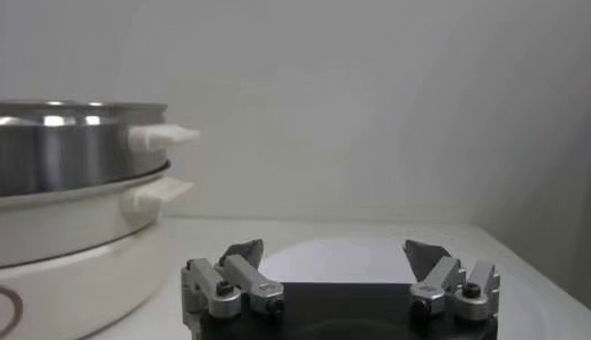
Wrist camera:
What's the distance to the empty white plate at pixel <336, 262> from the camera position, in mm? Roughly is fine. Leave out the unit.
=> 527
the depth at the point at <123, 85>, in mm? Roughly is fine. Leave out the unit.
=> 713
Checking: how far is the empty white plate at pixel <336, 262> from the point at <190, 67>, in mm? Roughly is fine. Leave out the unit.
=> 444
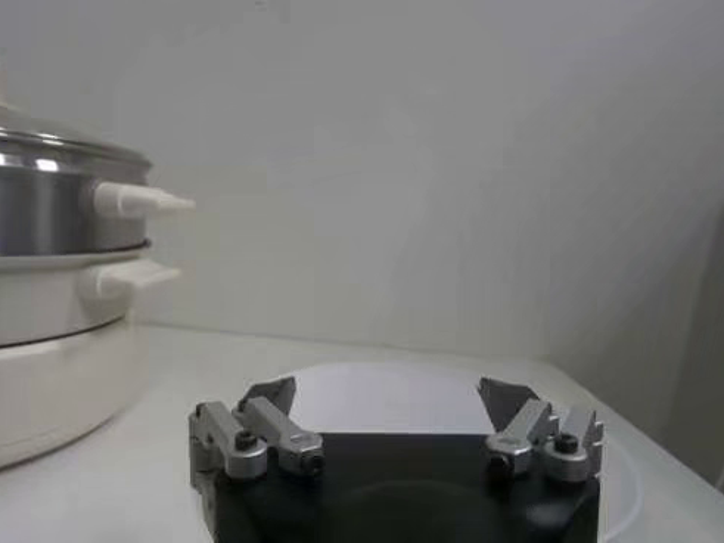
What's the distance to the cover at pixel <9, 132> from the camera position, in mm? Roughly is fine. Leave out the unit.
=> 290
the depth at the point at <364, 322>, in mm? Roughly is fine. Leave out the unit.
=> 720
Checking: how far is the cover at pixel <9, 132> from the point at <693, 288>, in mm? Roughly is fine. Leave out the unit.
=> 852
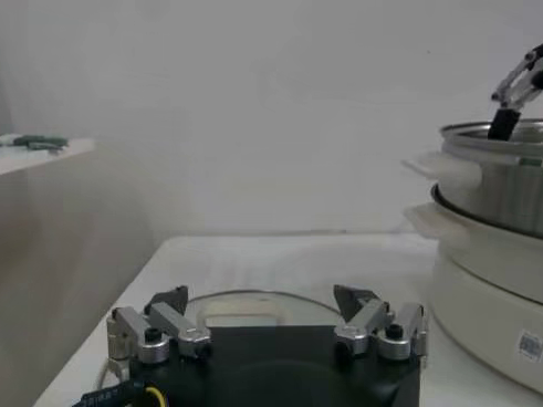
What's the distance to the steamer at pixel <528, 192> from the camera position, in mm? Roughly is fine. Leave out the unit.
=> 297
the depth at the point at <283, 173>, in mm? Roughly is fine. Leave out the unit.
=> 692
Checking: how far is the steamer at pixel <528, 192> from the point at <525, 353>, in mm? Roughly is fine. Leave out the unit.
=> 134
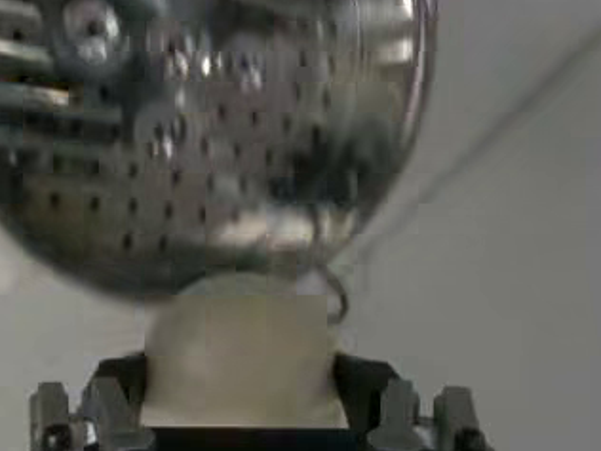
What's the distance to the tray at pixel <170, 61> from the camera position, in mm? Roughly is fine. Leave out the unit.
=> 389
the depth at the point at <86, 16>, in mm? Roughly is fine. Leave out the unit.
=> 358
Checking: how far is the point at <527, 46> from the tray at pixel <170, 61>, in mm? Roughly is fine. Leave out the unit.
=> 487
